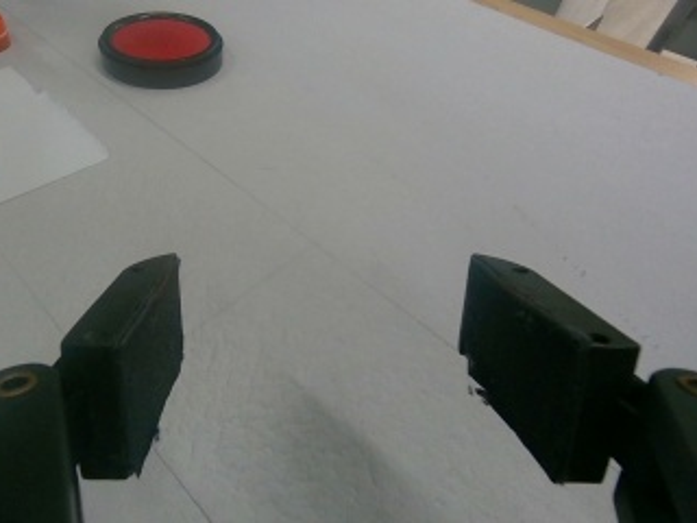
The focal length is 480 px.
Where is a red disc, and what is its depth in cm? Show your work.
Pixel: (157, 38)
Opposite edges: (112, 39), (210, 39)
Size in the image = 210 - 112 = 98 px
Real size ≈ 5.4 cm
Distance = focal length · real size / size in the image = 480 · 5.4 / 98 = 26.4 cm
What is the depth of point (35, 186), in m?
0.196
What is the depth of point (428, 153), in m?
0.232
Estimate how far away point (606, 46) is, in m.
0.380
